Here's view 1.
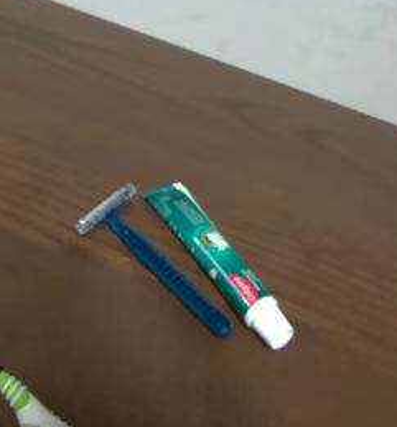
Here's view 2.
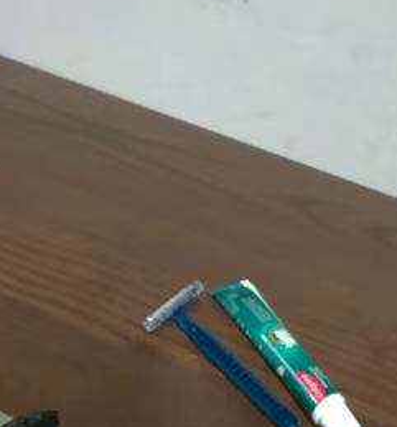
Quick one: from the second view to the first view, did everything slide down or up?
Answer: Up.
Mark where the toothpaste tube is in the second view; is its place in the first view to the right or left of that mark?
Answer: Left.
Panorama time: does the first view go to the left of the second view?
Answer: No.
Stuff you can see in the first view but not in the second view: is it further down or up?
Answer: Down.
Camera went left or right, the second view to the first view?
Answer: Right.
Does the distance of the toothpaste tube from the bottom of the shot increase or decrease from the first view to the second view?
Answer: Decrease.
